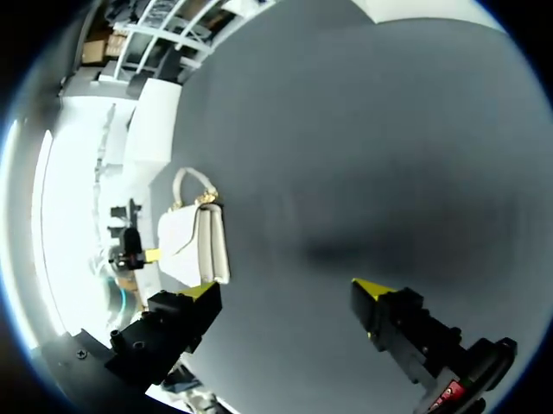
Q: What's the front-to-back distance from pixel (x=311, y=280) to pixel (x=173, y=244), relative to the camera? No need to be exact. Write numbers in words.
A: Ninety-nine millimetres
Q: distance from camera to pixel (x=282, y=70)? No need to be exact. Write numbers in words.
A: Two hundred eight millimetres
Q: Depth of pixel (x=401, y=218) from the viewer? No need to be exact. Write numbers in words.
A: One hundred thirty-seven millimetres
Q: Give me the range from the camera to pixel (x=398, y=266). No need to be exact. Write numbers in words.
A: One hundred thirty-seven millimetres
